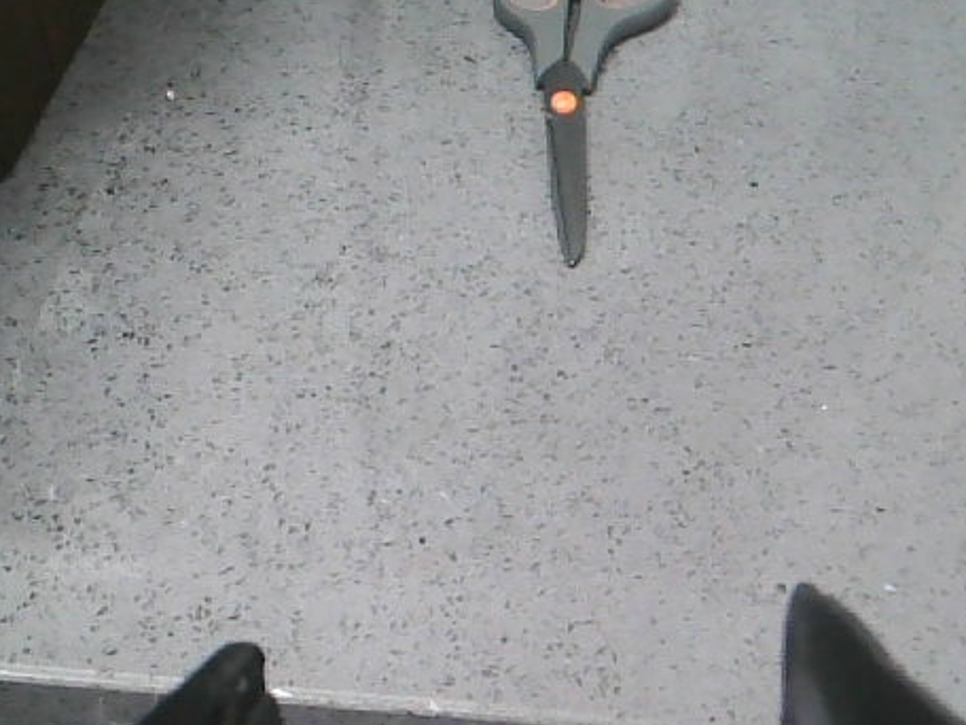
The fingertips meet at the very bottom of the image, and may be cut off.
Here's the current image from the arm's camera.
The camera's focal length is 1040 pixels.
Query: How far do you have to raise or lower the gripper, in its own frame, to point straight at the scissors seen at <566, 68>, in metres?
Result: It's 0.057 m up in the gripper's frame.
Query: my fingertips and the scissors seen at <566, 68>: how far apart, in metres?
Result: Estimated at 0.344 m.
